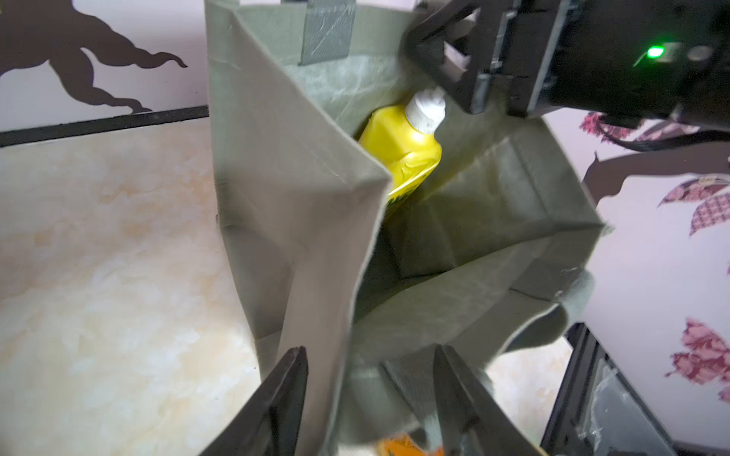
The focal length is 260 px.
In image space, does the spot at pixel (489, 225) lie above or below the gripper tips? above
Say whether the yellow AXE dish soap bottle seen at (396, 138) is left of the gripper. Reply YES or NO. NO
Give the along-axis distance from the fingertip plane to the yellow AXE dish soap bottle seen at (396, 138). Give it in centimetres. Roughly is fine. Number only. 17
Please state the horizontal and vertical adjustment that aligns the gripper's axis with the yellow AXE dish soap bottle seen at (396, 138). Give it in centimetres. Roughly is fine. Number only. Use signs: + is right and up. 3, 5
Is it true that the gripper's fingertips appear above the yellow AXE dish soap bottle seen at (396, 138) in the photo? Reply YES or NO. NO
